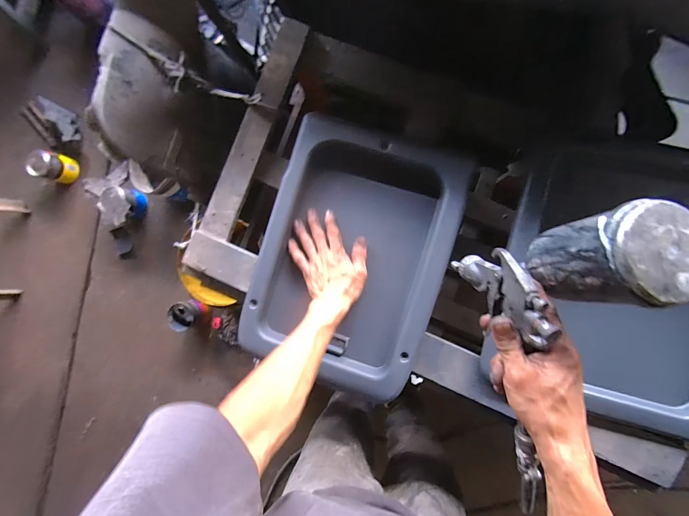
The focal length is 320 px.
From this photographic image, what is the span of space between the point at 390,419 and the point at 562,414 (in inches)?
30.15

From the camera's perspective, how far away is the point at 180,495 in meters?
0.20

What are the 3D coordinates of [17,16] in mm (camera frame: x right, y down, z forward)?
(-1193, -882, 1175)

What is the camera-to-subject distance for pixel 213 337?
4.173 ft

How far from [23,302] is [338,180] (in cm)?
161.0

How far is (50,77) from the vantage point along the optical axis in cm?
136.1

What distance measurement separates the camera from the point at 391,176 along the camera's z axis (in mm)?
527

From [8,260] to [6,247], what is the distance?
0.06m

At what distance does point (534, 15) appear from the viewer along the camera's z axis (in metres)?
0.51

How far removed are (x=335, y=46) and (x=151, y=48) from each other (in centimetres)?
34.4

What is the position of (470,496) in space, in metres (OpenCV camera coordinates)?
(0.429, 0.816, 1.101)

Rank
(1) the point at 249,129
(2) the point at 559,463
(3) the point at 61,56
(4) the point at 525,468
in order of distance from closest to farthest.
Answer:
(2) the point at 559,463
(4) the point at 525,468
(1) the point at 249,129
(3) the point at 61,56

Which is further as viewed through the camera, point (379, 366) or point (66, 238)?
point (66, 238)

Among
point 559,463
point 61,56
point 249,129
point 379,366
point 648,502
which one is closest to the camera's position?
point 559,463

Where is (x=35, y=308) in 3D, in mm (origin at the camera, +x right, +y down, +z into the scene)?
(-1341, 218, 1399)

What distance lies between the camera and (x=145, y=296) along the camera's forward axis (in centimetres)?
129.7

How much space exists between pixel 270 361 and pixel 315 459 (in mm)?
237

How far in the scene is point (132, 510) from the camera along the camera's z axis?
0.18 m

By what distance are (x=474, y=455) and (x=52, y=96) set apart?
2.23 m

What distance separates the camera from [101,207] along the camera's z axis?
1.17 m

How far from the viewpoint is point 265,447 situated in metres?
0.33

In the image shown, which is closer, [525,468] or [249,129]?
[525,468]

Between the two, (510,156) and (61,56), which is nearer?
(510,156)
